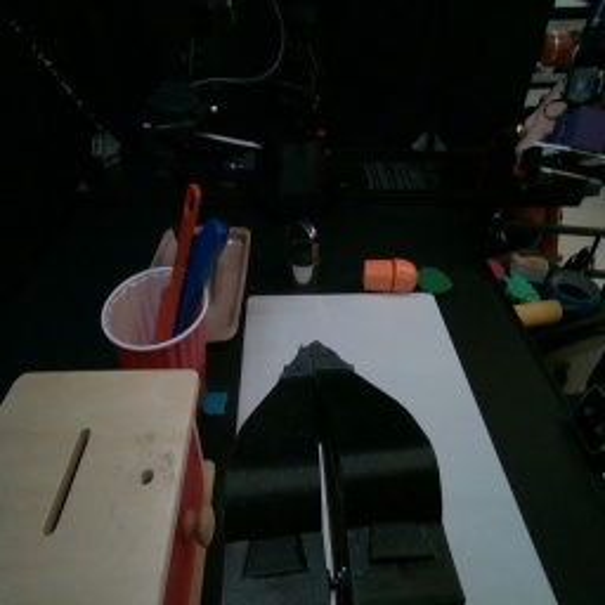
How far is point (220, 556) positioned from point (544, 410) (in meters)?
0.45

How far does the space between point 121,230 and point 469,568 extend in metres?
0.65

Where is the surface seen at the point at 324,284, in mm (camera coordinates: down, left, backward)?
(-27, -33, -554)

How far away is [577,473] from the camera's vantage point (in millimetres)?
366

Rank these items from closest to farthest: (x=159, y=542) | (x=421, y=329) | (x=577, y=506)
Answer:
(x=159, y=542)
(x=577, y=506)
(x=421, y=329)

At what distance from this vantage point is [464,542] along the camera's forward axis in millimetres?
325

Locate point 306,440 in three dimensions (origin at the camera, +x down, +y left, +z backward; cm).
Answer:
(2.5, -0.1, -9.2)

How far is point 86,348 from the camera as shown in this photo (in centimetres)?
47.9

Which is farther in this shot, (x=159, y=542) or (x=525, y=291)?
(x=525, y=291)

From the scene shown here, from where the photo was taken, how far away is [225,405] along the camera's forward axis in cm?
42.0

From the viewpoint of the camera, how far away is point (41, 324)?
506 millimetres

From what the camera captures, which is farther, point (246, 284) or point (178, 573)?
point (246, 284)

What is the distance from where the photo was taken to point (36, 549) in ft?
0.69

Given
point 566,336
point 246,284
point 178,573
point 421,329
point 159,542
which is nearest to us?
point 159,542

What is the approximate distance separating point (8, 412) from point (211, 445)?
0.18m

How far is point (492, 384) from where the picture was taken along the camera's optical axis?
43.7 centimetres

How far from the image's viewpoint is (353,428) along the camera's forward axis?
8.7 cm

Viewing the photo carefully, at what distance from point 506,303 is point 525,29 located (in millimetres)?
496

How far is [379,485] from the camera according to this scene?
0.07 m

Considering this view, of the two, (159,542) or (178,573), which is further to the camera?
(178,573)

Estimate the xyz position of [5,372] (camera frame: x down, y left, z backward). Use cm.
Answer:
(6.0, 37.3, -45.2)

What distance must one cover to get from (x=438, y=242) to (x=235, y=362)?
15.20 inches

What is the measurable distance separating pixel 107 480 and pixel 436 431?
31.7 cm
